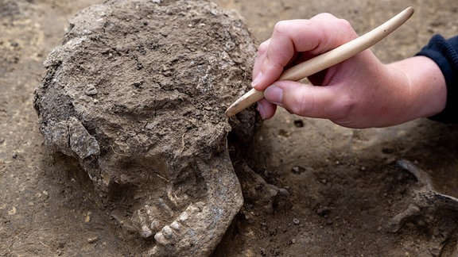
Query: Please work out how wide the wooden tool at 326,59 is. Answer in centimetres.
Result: 1.2
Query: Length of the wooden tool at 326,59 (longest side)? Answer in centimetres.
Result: 18.0
